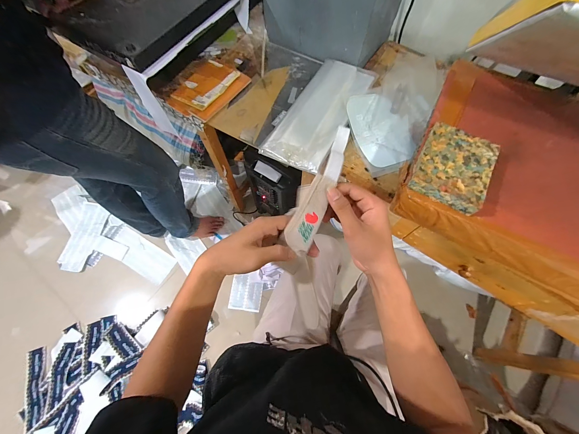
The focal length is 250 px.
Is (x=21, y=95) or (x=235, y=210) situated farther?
(x=235, y=210)

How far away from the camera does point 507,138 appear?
0.477 meters

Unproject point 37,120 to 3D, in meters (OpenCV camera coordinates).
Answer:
(-0.539, -0.208, 0.534)

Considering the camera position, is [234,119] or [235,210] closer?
[234,119]

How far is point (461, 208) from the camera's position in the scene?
0.392 m

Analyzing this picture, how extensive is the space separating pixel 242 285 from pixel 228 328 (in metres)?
0.199

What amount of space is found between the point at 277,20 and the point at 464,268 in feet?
2.770

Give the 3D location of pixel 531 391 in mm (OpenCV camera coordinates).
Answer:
(979, 709, 1013)

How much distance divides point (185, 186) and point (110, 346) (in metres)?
0.830

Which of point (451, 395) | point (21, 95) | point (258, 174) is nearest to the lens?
point (451, 395)

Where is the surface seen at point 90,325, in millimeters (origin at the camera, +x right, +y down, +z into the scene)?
(-925, 505, 1161)

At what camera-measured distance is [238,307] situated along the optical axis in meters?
1.169

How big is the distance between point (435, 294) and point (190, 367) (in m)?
1.289

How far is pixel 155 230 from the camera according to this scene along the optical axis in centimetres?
124.0

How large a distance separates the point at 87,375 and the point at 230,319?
2.016 feet

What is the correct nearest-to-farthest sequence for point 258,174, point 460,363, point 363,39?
point 363,39, point 258,174, point 460,363

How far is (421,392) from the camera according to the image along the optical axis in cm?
32.8

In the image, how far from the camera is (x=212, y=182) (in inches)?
56.26

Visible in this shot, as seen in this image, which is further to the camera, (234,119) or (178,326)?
(234,119)

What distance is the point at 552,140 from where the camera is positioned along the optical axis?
0.469 metres

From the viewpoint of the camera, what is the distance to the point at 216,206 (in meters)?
1.371

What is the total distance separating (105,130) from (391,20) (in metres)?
0.854

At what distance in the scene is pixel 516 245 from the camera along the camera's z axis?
38.8 cm
